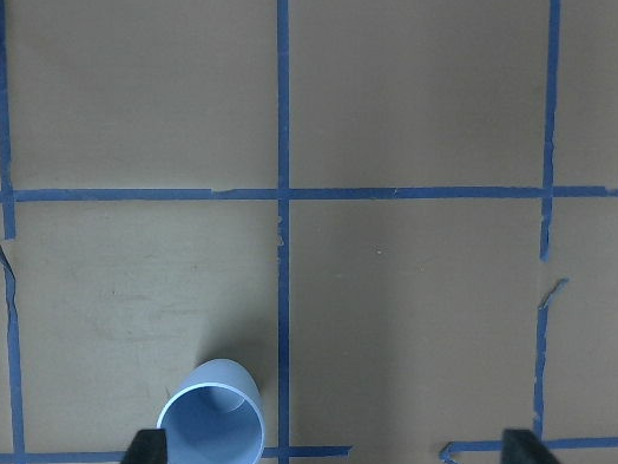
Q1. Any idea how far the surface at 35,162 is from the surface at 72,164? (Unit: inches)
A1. Estimated: 1.2 in.

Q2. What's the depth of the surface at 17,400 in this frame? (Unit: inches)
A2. The camera is 18.9 in from the surface at 17,400.

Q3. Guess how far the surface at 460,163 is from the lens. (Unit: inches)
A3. It's roughly 19.7 in from the lens.

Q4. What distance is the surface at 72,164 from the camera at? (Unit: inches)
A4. Estimated at 18.5 in.

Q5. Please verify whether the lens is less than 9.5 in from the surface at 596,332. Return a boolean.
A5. False

